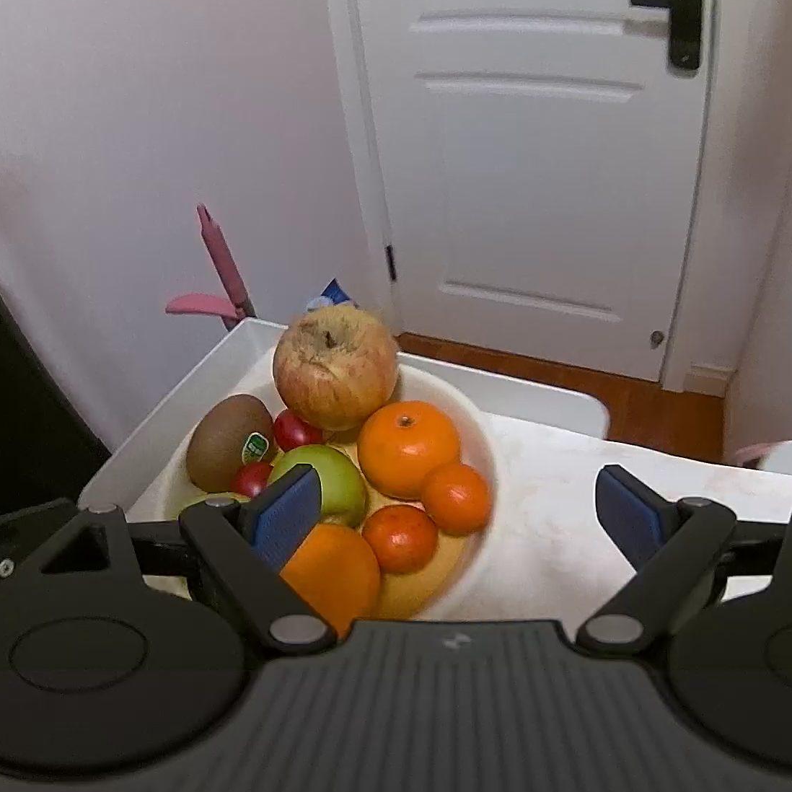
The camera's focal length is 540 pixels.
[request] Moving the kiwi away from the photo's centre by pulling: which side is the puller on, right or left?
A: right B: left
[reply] B: left
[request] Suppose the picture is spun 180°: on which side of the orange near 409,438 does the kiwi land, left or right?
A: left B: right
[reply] B: right
